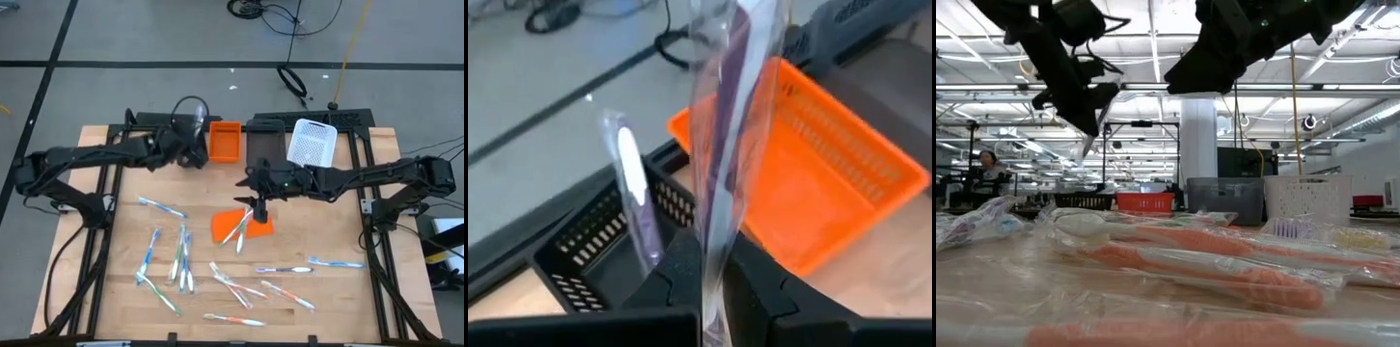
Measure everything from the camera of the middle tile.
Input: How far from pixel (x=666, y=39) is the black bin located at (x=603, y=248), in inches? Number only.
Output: 57.4
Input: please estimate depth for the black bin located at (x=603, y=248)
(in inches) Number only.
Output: 11.0
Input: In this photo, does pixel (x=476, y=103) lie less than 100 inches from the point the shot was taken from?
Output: Yes
